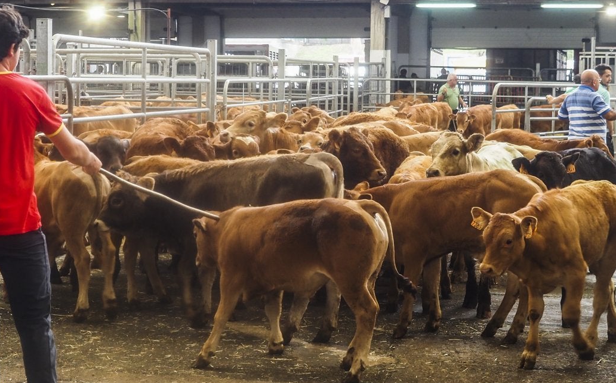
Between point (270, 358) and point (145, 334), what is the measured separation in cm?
100

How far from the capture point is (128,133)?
10.6m

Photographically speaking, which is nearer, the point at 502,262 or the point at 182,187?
the point at 502,262

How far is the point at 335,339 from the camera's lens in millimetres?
6978

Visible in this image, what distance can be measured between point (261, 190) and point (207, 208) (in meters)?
0.46

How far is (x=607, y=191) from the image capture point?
702 centimetres

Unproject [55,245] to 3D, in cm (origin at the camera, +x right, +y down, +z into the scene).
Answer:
(-189, 40, 784)

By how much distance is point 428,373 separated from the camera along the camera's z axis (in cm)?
616

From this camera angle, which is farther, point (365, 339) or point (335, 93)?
point (335, 93)

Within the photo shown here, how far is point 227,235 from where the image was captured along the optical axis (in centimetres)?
640

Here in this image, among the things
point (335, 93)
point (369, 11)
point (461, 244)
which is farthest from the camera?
point (369, 11)

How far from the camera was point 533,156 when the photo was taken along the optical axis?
10867 millimetres

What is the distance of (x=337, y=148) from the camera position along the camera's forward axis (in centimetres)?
979

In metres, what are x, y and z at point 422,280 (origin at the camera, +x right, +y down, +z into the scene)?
(0.82, 0.63, 7.52)

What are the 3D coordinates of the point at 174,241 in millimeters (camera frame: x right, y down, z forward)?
(-987, 369, 7765)

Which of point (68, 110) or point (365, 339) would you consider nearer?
point (365, 339)

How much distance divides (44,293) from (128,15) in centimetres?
2754

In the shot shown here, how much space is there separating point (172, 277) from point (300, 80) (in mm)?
8623

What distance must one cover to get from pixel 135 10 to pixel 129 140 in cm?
2151

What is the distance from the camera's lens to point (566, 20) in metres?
33.1

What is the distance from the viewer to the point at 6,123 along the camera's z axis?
4.55 meters

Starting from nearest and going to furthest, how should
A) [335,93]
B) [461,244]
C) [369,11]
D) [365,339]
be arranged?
1. [365,339]
2. [461,244]
3. [335,93]
4. [369,11]

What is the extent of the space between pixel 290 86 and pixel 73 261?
16.0 meters
